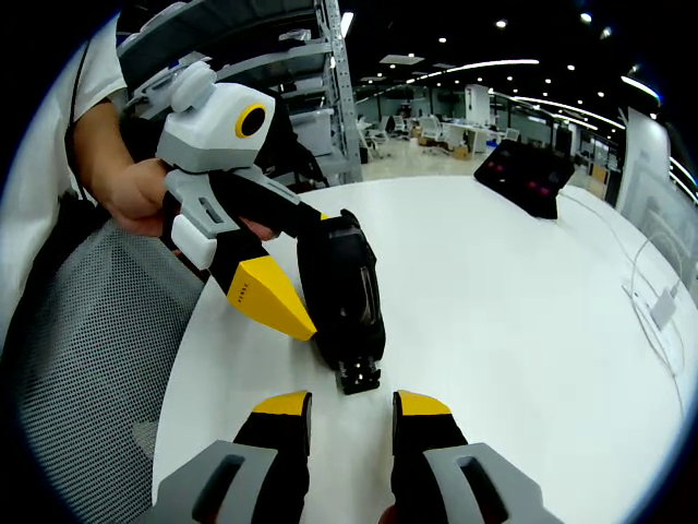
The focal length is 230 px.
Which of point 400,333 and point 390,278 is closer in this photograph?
point 400,333

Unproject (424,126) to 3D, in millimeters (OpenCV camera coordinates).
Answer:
(1343, -2810, 3506)

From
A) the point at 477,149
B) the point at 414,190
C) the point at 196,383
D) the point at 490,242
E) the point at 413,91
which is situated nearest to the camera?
the point at 196,383

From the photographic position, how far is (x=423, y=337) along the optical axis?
16.2 cm

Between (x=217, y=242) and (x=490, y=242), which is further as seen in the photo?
(x=490, y=242)

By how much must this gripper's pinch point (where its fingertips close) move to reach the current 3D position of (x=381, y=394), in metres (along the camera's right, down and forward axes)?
(0.014, 0.014, 0.009)

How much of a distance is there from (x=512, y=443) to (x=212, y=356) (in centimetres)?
23.6

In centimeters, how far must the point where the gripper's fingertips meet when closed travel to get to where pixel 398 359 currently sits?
3.9

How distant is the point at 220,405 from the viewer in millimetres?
132

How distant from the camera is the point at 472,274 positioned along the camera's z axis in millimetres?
204

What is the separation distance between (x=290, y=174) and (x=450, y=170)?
257.7cm

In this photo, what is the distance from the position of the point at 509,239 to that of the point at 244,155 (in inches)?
11.56

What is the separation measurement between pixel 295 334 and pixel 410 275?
0.135 m

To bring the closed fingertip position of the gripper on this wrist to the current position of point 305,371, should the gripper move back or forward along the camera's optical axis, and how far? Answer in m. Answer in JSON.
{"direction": "forward", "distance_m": 0.027}

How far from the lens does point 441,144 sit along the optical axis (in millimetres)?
3508

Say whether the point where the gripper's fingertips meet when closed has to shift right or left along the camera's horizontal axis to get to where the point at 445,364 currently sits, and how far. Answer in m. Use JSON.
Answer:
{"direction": "right", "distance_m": 0.060}

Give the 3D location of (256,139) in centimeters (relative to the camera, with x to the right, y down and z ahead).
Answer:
(-6.3, -8.9, 12.2)

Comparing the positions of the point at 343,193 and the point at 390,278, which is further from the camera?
the point at 343,193

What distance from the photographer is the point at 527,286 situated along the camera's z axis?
7.15 inches

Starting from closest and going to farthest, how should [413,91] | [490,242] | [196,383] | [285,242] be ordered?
1. [196,383]
2. [490,242]
3. [285,242]
4. [413,91]

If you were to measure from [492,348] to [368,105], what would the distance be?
5.904 m

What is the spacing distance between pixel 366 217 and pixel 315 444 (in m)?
0.306

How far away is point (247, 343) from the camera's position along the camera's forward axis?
17.4cm

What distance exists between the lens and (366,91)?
4147 millimetres

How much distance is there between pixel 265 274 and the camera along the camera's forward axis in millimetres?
105

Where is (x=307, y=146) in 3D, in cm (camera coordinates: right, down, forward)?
(-23.2, -65.6, 102.3)

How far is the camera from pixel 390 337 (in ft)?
0.544
